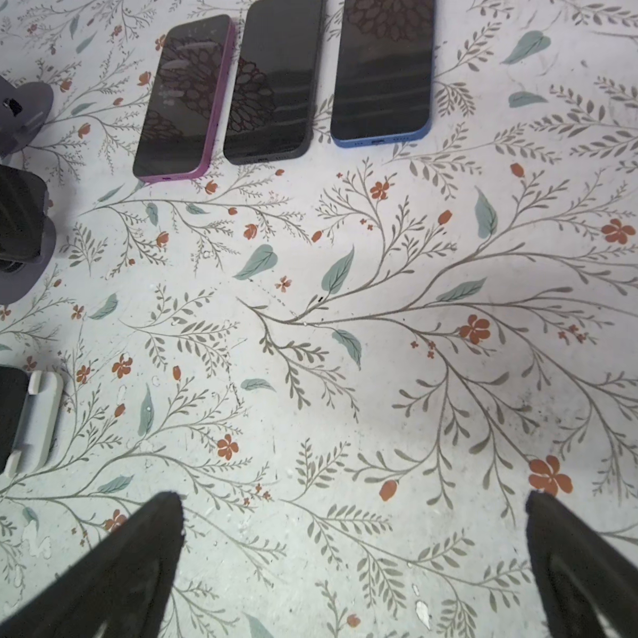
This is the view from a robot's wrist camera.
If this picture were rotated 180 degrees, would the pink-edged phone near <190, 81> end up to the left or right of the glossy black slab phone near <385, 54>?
right
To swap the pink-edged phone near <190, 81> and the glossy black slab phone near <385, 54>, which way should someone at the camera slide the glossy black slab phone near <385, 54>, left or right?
left
